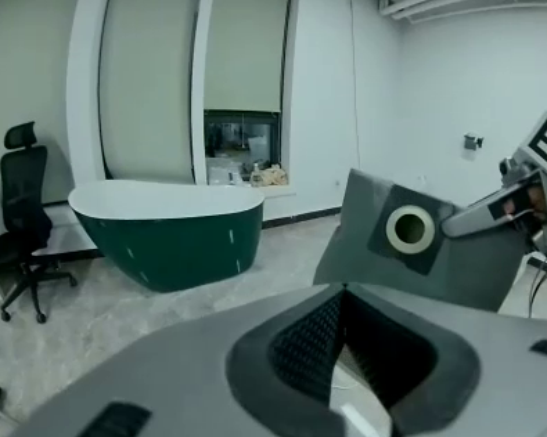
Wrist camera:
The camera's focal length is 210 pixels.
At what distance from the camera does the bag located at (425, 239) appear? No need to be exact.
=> Roughly 0.2 m.
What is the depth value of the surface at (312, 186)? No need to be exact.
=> 2.2 m, roughly.
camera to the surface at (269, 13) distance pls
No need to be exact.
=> About 1.4 m.
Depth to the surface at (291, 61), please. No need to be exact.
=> Looks like 1.6 m.
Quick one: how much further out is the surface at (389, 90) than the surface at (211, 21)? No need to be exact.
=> I'd say 0.6 m.
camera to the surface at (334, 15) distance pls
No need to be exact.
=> It's roughly 1.5 m from the lens.
